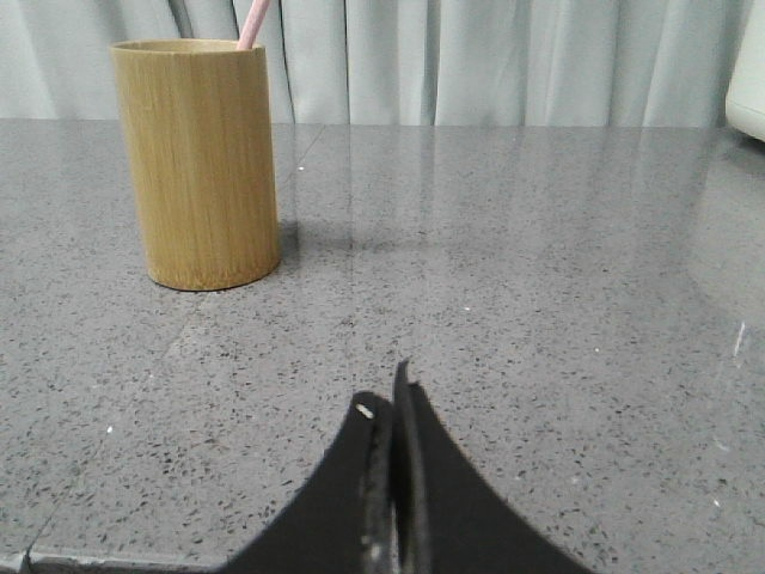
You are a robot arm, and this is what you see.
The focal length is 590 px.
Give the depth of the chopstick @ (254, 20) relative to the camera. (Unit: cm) 30.5 cm
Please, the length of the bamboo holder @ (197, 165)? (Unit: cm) 15.0 cm
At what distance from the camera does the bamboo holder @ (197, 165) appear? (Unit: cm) 31.1 cm
